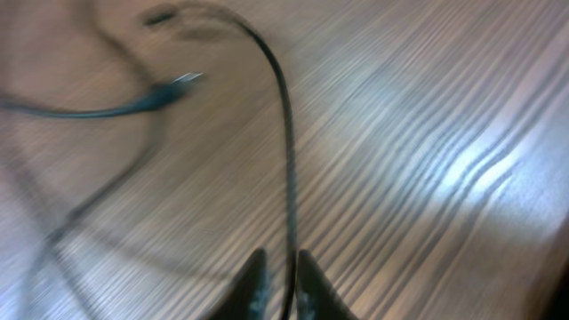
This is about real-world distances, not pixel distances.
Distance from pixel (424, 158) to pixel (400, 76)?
2.8 inches

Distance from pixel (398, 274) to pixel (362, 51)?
6.9 inches

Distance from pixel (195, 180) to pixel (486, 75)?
10.3 inches

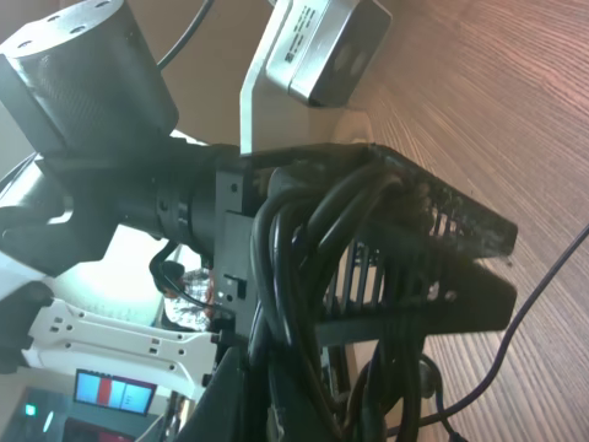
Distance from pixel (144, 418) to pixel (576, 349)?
77.3 inches

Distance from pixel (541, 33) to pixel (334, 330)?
14.1 inches

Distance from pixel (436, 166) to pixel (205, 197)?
13.1 inches

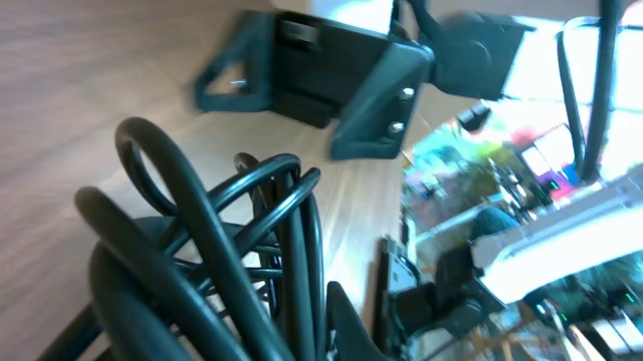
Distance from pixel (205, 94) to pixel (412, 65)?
4.3 inches

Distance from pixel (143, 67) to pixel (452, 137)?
86.9 inches

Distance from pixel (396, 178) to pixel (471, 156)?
69.1 inches

